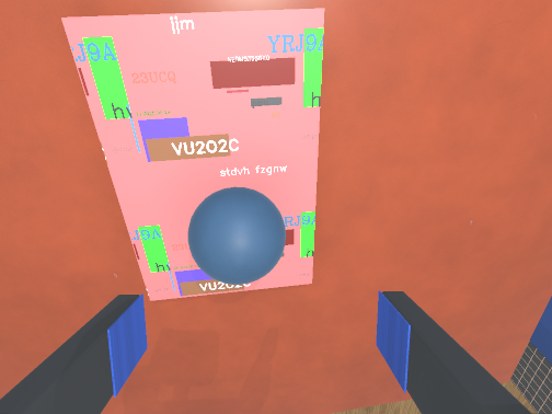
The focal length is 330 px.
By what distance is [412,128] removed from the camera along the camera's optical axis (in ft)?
0.84

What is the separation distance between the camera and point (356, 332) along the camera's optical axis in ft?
1.20

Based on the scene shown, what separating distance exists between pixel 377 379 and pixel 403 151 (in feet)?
1.02

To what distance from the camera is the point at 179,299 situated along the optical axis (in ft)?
1.01

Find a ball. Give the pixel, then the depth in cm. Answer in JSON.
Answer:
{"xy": [237, 236], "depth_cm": 19.3}

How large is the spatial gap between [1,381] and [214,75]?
383 mm

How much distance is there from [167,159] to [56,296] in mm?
176

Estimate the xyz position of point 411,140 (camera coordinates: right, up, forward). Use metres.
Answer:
(0.105, 0.051, 0.260)

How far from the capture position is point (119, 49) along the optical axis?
192mm

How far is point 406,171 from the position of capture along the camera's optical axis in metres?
0.27

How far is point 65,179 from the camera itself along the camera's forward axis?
0.24 meters

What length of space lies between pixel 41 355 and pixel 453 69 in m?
0.44

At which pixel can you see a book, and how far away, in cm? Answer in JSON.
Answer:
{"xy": [205, 128], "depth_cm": 22.1}

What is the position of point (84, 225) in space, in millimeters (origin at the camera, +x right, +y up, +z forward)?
(-152, -14, 258)

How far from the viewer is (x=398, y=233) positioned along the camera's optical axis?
30.4cm

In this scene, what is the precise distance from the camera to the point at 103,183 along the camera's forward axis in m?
0.24
